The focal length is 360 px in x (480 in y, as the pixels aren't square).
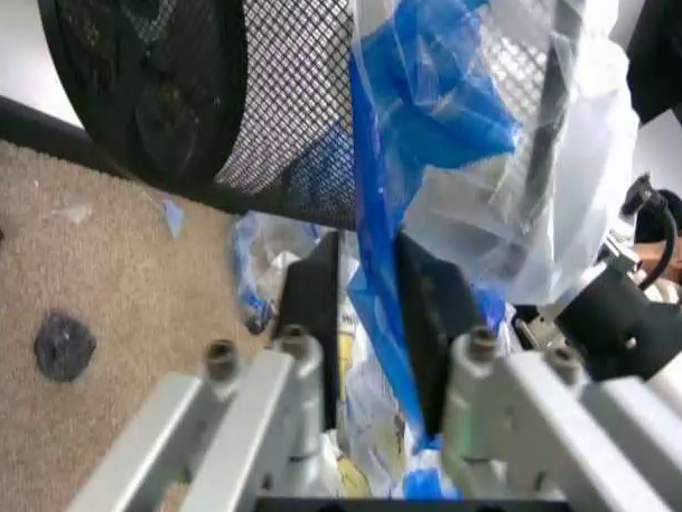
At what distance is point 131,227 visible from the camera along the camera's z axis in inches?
20.97

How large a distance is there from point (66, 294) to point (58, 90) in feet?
0.59

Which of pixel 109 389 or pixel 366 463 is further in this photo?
pixel 366 463

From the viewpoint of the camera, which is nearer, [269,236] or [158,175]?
[158,175]

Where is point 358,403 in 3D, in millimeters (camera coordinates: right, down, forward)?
(38, 236, 771)

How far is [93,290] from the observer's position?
1.489ft

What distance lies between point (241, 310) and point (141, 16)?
45.7 cm

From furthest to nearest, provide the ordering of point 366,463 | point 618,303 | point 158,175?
point 366,463, point 158,175, point 618,303

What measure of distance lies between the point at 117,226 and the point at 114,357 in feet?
0.49

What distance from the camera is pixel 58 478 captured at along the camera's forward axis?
0.36 meters

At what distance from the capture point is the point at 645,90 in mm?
5218

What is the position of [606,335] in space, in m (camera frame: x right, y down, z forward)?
(0.165, 0.037, 0.225)

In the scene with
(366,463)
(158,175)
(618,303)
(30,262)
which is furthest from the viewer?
(366,463)

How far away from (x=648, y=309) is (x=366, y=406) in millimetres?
608

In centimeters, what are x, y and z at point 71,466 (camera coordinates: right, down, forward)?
(-28.5, 16.7, 37.3)

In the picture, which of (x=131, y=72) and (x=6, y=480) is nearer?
(x=131, y=72)

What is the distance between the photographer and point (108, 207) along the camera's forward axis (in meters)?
0.51

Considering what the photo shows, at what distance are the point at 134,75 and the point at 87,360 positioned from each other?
29.0cm

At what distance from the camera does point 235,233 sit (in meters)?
0.71

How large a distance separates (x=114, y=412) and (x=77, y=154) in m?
0.26

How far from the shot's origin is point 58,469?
36.3 cm

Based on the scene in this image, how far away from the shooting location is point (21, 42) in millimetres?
352

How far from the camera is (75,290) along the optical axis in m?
0.43
